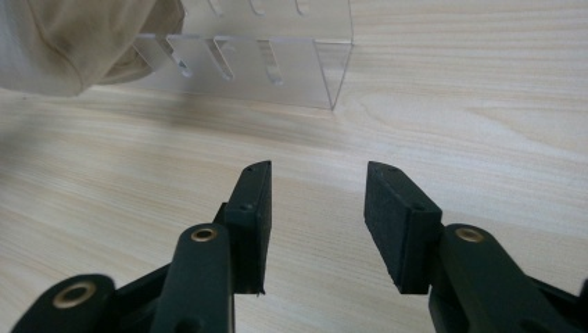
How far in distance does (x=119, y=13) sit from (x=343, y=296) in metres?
0.20

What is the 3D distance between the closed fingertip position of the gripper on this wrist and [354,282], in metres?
0.08

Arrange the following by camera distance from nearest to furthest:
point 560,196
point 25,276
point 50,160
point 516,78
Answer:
point 560,196
point 516,78
point 25,276
point 50,160

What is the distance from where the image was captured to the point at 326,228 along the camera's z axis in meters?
0.19

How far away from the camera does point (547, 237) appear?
0.15 m

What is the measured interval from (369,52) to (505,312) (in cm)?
21.3

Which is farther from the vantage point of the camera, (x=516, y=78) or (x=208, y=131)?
(x=208, y=131)

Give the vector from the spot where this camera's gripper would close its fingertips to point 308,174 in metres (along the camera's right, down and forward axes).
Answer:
(0.002, -0.004, 0.091)

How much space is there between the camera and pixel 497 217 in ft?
0.53

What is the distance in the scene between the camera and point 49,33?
0.14 meters

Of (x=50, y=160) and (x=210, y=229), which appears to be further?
(x=50, y=160)

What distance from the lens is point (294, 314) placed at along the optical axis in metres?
0.17

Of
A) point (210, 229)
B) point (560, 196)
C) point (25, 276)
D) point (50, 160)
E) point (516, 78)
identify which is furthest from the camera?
point (50, 160)

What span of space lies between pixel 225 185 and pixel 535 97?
0.683 ft

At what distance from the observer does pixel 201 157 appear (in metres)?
0.23

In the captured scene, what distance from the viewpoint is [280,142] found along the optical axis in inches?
8.65

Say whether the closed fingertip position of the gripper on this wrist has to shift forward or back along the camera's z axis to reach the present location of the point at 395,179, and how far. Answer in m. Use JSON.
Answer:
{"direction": "back", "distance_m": 0.022}

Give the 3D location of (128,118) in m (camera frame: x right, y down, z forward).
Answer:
(-0.153, -0.045, 0.278)

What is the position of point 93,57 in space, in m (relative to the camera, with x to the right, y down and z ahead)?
(-0.109, -0.060, 0.163)

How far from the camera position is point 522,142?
174 mm

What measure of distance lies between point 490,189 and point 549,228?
3.2 centimetres

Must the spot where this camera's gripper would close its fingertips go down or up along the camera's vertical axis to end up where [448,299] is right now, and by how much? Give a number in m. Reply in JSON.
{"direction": "down", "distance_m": 0.022}

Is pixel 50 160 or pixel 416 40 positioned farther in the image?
pixel 50 160

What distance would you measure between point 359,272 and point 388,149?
7.9 centimetres

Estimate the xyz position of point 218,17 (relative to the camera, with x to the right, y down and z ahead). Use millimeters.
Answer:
(-73, -148, 296)

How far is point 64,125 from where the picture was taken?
302mm

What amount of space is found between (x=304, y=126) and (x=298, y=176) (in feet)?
0.13
